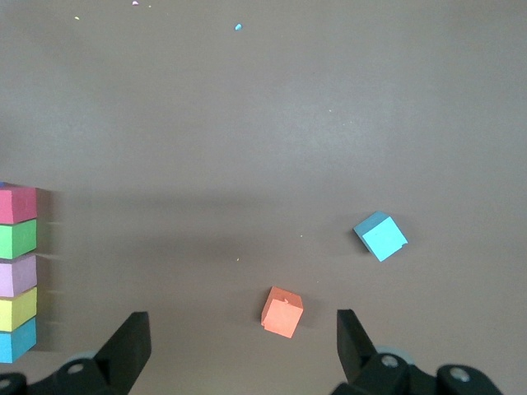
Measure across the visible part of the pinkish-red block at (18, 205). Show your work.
Physical size: about 6.3 cm
Opposite edges: (18, 187), (18, 222)
Apparent size = 222 - 187 = 35 px
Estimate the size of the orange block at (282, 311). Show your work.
Physical size: about 7.9 cm
Opposite edges: (274, 333), (290, 292)
Apparent size = sqrt((290 - 274)^2 + (333 - 292)^2) = 44 px
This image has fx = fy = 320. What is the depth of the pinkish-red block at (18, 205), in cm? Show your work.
Depth = focal length * physical size / apparent size = 320 * 6.3 / 35 = 57.6 cm
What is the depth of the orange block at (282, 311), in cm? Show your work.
Depth = focal length * physical size / apparent size = 320 * 7.9 / 44 = 57.5 cm
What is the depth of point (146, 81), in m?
0.577
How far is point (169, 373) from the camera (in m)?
0.657
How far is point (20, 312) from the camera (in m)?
0.600
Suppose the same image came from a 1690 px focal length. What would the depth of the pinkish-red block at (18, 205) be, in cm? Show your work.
Depth = focal length * physical size / apparent size = 1690 * 6.3 / 35 = 304.2 cm
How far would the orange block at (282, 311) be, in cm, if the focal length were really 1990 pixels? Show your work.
Depth = focal length * physical size / apparent size = 1990 * 7.9 / 44 = 357.3 cm
